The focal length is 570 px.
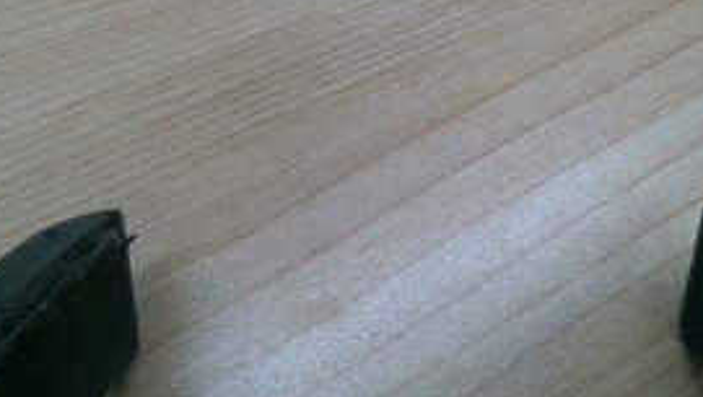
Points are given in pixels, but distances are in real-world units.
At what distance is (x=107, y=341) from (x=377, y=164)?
0.197ft

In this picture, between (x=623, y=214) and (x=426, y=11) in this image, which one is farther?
(x=426, y=11)

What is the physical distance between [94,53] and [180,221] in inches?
1.87

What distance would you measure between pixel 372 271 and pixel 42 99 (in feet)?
0.262

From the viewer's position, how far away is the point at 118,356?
0.083 meters

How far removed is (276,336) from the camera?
10.0 centimetres

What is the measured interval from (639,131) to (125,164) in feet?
0.350

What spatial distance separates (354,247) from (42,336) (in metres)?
0.057

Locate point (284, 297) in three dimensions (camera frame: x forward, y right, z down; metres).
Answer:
(0.103, -0.012, 0.018)

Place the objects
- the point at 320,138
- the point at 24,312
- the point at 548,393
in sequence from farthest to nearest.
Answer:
the point at 320,138 → the point at 548,393 → the point at 24,312

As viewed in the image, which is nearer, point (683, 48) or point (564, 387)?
point (564, 387)

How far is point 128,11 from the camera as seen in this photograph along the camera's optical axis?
131mm

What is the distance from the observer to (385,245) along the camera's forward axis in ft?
0.351

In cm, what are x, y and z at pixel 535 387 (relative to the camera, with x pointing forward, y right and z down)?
(9.6, 3.1, 3.2)

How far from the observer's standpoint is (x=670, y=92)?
0.402 feet

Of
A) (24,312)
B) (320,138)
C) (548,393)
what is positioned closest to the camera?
(24,312)

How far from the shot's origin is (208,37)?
128 millimetres

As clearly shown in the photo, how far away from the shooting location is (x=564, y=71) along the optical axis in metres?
0.125

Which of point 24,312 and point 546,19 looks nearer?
point 24,312

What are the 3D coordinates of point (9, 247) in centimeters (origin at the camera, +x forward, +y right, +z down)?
(10.6, -6.5, 0.9)

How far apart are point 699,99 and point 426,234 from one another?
0.069m

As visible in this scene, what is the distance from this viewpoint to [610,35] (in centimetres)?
12.9

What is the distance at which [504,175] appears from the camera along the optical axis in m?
0.114
